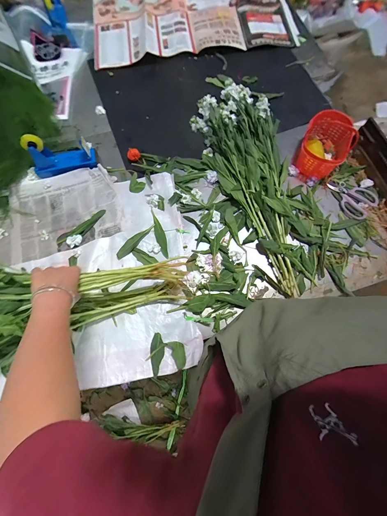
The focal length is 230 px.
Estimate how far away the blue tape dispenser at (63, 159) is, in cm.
73.0
